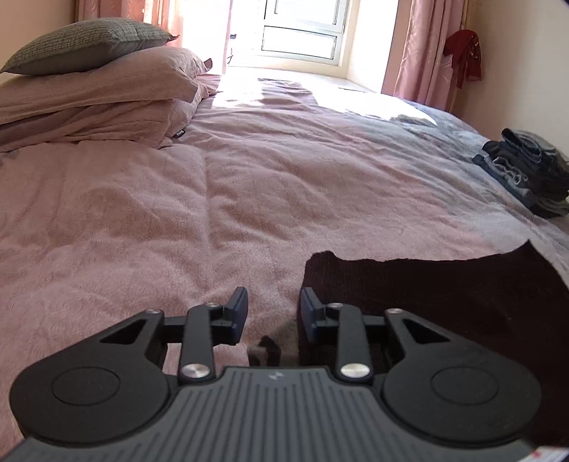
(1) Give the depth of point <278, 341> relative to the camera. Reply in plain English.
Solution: The depth of point <278, 341> is 189 millimetres.
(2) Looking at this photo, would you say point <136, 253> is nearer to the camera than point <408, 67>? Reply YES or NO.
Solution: YES.
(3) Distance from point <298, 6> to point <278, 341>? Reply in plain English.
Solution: The actual distance between point <278, 341> and point <298, 6> is close to 2505 millimetres.
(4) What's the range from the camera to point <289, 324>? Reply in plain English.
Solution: The range from the camera to point <289, 324> is 203 millimetres.
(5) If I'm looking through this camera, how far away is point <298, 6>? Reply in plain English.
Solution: The estimated depth of point <298, 6> from the camera is 1728 millimetres.
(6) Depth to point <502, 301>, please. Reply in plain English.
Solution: The distance from the camera to point <502, 301> comes out to 204 millimetres.
